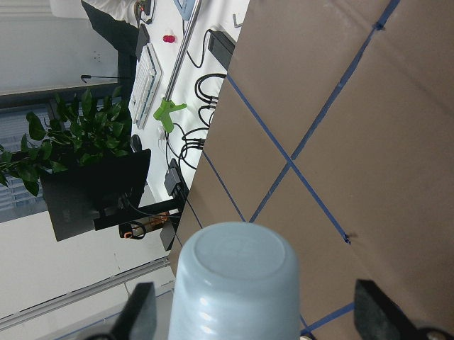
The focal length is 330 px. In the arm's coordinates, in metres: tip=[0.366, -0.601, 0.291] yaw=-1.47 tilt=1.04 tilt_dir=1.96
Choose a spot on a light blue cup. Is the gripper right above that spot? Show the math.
Light blue cup: at (237, 287)
Where the gripper would land: (252, 288)
Gap right in the image ≈ 0.011 m (measured in the arm's xy plane; from this camera angle, the point appears left of the landing spot)
Gap up in the image ≈ 0.016 m
Image right, in the arm's axes = (cos(yaw), sin(yaw)) = (cos(-1.47), sin(-1.47)) = (0.101, -0.995)
Image up, in the arm's axes = (-sin(yaw), cos(yaw)) = (0.995, 0.101)
Move = gap right · image right + gap up · image up = 0.011 · (0.101, -0.995) + 0.016 · (0.995, 0.101) = (0.017, -0.009) m
Goal = tip + move = (0.366, -0.601) + (0.017, -0.009) = (0.383, -0.610) m
Length of the move = √(0.017² + (-0.009)²) = 0.019 m
Lined up (within 0.02 m)? 0.019 < 0.02, so yes
